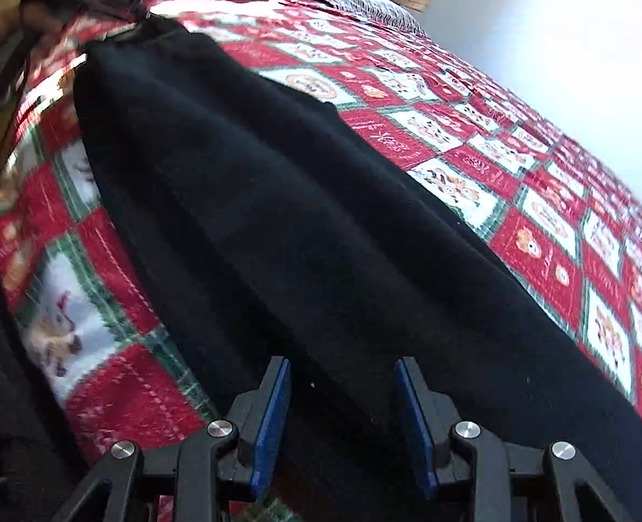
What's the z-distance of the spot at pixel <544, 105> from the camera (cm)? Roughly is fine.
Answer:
It's about 168 cm away.
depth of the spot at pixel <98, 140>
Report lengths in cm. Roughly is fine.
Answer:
The spot at pixel <98, 140> sits about 18 cm away.
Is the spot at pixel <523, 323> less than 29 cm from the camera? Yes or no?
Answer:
yes
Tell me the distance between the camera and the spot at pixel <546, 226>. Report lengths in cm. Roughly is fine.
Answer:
The camera is 27 cm from the spot at pixel <546, 226>.
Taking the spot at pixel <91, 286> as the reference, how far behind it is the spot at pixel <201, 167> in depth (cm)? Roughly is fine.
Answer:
I'd say 3 cm.
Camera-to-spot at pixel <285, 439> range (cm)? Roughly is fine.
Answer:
It's about 11 cm away.
